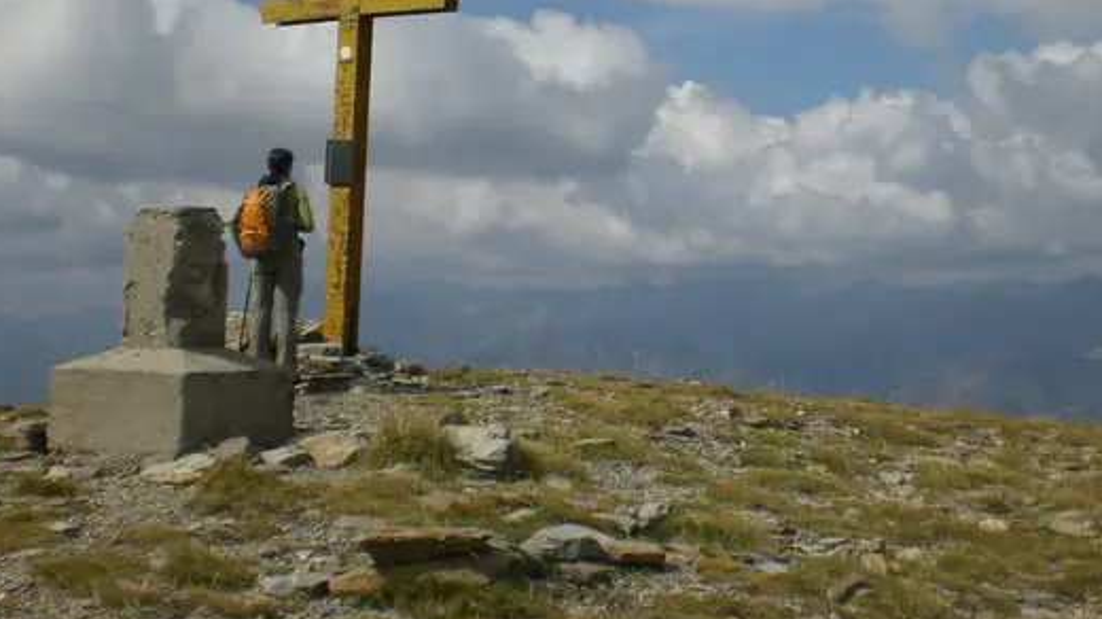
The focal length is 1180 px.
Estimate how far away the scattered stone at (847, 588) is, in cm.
959.0
